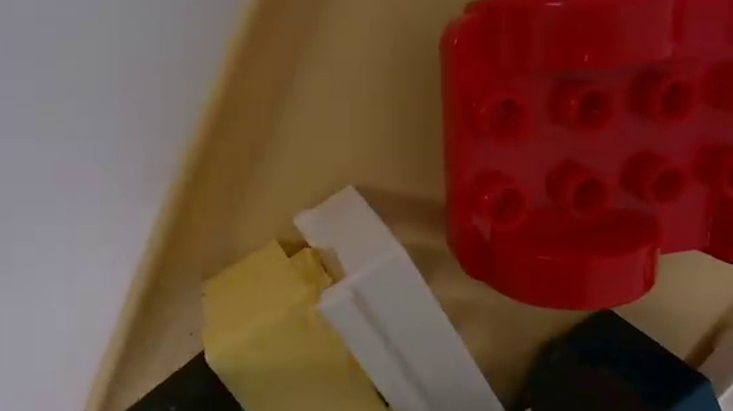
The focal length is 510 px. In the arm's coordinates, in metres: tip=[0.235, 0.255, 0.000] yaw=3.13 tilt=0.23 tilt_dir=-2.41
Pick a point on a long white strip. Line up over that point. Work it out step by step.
Long white strip: pixel (384, 310)
Where the gripper would land: (382, 372)
Error right in the picture: about -0.001 m
Error up in the picture: about 0.019 m
Picture right, in the arm's axes = (cos(yaw), sin(yaw)) = (cos(3.13), sin(3.13)) = (-1.000, 0.012)
Picture up, in the arm's axes = (-sin(yaw), cos(yaw)) = (-0.012, -1.000)
Move = error right * picture right + error up * picture up = -0.001 * (-1.000, 0.012) + 0.019 * (-0.012, -1.000) = (0.001, -0.019) m
New position = tip + move = (0.235, 0.255) + (0.001, -0.019) = (0.236, 0.236) m
Distance to move = sqrt(0.001^2 + (-0.019)^2) = 0.019 m
Already lined up (within 0.02 m)? 0.019 < 0.02, so yes
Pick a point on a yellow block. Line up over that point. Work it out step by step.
Yellow block: pixel (274, 351)
Where the gripper would land: (382, 372)
Error right in the picture: about -0.019 m
Error up in the picture: about 0.009 m
Picture right, in the arm's axes = (cos(yaw), sin(yaw)) = (cos(3.13), sin(3.13)) = (-1.000, 0.012)
Picture up, in the arm's axes = (-sin(yaw), cos(yaw)) = (-0.012, -1.000)
Move = error right * picture right + error up * picture up = -0.019 * (-1.000, 0.012) + 0.009 * (-0.012, -1.000) = (0.019, -0.009) m
New position = tip + move = (0.235, 0.255) + (0.019, -0.009) = (0.254, 0.246) m
Distance to move = sqrt(0.019^2 + (-0.009)^2) = 0.021 m
Already lined up (within 0.02 m)? 0.021 >= 0.02, so no
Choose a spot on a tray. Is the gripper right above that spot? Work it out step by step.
Tray: pixel (326, 104)
Where the gripper would land: (382, 372)
Error right in the picture: about -0.007 m
Error up in the picture: about 0.046 m
Picture right, in the arm's axes = (cos(yaw), sin(yaw)) = (cos(3.13), sin(3.13)) = (-1.000, 0.012)
Picture up, in the arm's axes = (-sin(yaw), cos(yaw)) = (-0.012, -1.000)
Move = error right * picture right + error up * picture up = -0.007 * (-1.000, 0.012) + 0.046 * (-0.012, -1.000) = (0.006, -0.046) m
New position = tip + move = (0.235, 0.255) + (0.006, -0.046) = (0.241, 0.209) m
Distance to move = sqrt(0.006^2 + (-0.046)^2) = 0.046 m
Lined up (within 0.02 m)? 0.046 >= 0.02, so no
